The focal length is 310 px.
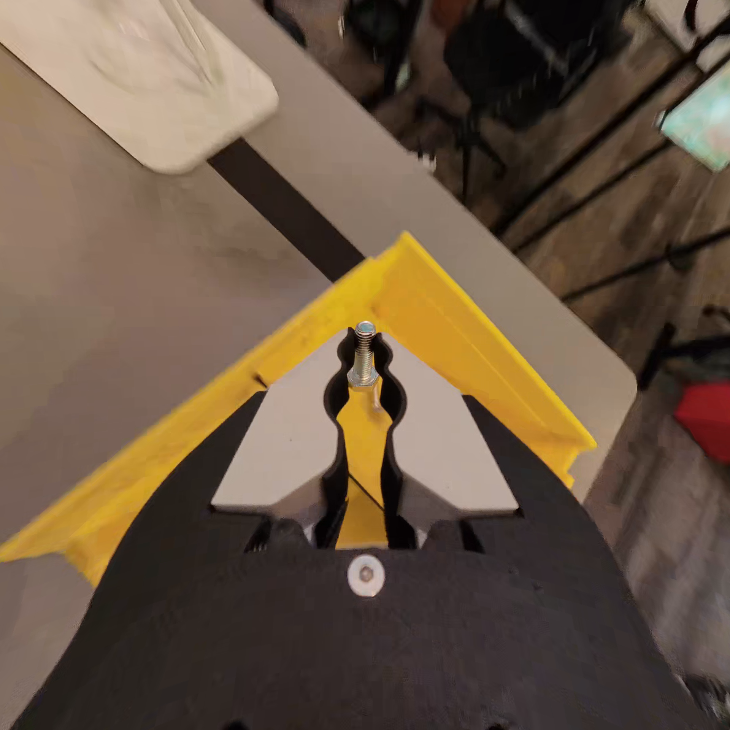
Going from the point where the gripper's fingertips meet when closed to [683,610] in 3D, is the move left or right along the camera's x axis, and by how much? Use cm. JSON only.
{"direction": "right", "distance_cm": 169.4}

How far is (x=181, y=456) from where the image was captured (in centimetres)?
21.5

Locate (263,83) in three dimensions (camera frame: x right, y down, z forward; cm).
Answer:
(-10.9, -30.2, 32.8)

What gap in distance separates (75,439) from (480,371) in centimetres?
32.2

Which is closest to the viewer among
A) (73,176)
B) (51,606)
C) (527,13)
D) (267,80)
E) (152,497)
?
(152,497)

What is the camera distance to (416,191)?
356 mm

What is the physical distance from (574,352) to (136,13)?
586mm

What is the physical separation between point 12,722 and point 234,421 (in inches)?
12.27

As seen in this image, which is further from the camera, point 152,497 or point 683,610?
point 683,610

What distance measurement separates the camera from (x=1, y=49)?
27.2 cm

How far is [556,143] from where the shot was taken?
205.9cm

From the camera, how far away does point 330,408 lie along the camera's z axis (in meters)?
0.092

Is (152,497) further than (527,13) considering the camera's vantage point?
No

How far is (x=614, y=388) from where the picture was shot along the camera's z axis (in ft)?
1.227

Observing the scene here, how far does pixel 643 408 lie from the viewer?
181.1 cm

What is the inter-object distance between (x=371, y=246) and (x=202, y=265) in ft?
0.547

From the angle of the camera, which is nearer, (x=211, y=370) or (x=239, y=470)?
(x=239, y=470)

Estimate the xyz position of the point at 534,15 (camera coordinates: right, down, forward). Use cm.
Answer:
(71.5, -147.9, 129.6)

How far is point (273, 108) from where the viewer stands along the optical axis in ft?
1.071

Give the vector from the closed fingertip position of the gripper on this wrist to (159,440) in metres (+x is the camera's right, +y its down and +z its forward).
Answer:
(-0.112, 0.056, 0.014)

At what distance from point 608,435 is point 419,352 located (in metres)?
0.254

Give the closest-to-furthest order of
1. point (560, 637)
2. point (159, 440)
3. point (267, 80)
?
1. point (560, 637)
2. point (159, 440)
3. point (267, 80)

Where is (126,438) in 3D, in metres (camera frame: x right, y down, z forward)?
(-0.188, 0.058, 0.242)

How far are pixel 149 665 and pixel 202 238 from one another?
0.316 meters

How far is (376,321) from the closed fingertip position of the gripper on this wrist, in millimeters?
162

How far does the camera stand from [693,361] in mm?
2005

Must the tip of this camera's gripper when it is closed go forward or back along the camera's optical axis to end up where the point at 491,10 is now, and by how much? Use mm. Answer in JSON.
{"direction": "forward", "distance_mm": 1133}
